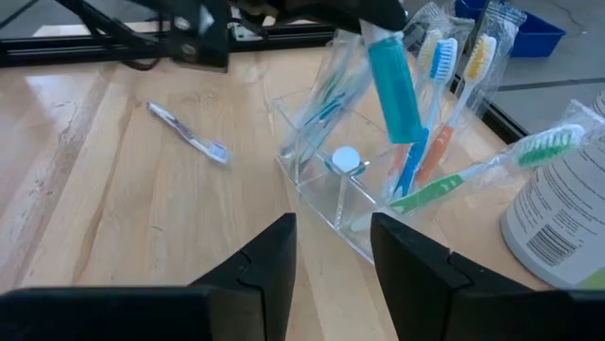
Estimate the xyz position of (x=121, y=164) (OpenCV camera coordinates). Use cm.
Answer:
(-21.0, -0.9, 34.9)

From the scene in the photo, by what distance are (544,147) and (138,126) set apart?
1.386ft

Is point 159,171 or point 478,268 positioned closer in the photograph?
point 478,268

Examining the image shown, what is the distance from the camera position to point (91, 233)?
283 mm

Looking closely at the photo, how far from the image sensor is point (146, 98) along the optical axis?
44.7 centimetres

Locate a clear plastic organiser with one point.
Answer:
[331, 193]

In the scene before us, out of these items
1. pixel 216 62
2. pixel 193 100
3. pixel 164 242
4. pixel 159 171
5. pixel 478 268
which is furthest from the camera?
pixel 193 100

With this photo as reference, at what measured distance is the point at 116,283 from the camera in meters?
0.250

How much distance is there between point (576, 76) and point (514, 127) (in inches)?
108.42

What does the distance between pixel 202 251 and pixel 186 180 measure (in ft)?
0.310

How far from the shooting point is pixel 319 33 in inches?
23.56

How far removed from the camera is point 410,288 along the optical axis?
0.246 feet

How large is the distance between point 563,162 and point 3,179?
53.0cm

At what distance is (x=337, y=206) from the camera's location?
31.5 centimetres

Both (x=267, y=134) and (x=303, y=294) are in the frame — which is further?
(x=267, y=134)

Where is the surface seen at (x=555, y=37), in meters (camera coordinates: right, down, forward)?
(2.039, -1.092, 2.450)

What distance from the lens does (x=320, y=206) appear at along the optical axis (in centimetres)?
31.8

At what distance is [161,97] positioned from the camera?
1.478 ft
